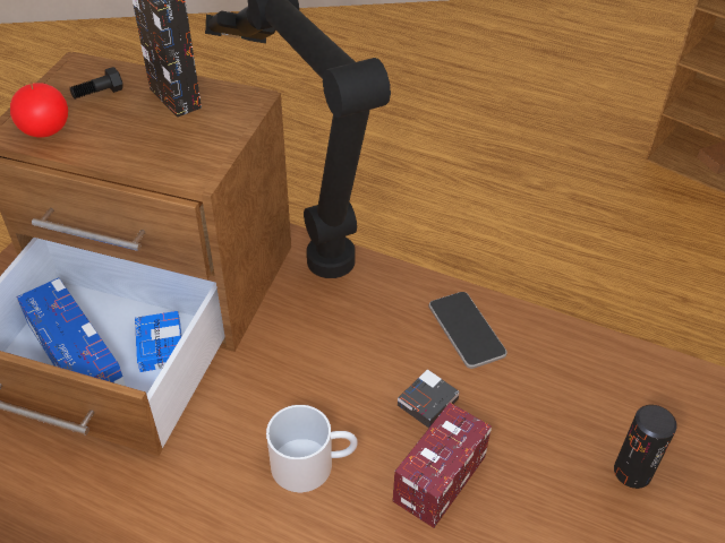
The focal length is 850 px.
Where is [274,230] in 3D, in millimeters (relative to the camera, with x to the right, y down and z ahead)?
(-146, -69, 1402)

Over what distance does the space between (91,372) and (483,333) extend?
1.994 feet

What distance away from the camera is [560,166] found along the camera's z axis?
2.869 metres

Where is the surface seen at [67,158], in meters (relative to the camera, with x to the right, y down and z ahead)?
(-0.408, -0.156, 1.165)

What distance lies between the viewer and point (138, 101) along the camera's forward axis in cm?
126.3

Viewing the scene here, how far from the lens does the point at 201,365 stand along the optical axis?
50.38 inches

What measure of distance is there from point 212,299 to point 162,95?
31.0 cm

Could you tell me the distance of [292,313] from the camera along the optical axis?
1405 mm

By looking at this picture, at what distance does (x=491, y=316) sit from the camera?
1.407m

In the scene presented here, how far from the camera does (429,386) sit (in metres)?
1.278

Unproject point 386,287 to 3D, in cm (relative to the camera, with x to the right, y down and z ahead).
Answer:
(4.2, 2.8, 144.9)

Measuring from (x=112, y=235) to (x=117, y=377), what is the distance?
20.8 centimetres

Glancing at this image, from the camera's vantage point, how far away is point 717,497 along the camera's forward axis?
117.9 centimetres

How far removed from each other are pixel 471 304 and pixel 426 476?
15.26 inches

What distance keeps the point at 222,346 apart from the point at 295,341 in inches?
4.57

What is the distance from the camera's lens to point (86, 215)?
3.947 feet

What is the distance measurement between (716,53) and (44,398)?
2.312 meters

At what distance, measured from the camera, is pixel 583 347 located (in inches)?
53.63

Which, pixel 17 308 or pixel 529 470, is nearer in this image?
pixel 529 470
